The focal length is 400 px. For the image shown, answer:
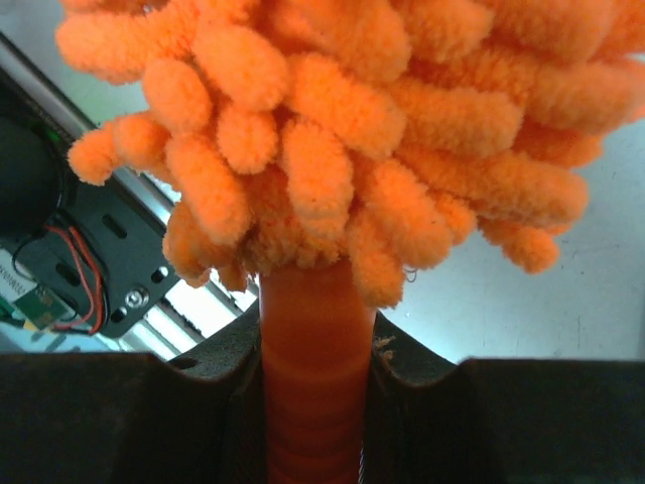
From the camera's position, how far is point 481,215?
0.221 feet

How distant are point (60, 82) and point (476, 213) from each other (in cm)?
23.2

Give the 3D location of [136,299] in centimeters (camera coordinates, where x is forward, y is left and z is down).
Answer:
(22.5, 10.5, 3.0)

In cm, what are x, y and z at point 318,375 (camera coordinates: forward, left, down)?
(8.0, 0.0, 2.6)

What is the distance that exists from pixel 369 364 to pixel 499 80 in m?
0.058

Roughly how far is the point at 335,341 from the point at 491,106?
1.93 inches

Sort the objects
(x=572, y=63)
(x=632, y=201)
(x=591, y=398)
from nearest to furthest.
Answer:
1. (x=591, y=398)
2. (x=572, y=63)
3. (x=632, y=201)

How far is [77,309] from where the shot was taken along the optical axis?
224 mm

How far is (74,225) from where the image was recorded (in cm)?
21.6

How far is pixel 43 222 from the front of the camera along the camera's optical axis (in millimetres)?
212

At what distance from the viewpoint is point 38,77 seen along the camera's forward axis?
20.7 centimetres

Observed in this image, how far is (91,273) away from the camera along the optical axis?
0.724ft

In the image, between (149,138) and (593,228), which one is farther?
(593,228)

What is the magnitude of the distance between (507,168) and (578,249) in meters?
0.206

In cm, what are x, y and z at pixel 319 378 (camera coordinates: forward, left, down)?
(8.0, 0.0, 2.7)

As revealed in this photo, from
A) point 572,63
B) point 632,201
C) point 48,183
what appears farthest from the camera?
point 632,201

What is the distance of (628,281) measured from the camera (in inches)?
9.10

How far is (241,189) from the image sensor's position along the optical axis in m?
0.061

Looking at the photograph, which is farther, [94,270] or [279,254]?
[94,270]

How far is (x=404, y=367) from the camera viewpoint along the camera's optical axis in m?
0.077

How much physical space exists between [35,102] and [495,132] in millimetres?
241

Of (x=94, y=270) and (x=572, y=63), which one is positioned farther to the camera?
(x=94, y=270)

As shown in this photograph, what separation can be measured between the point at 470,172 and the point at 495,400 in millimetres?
37
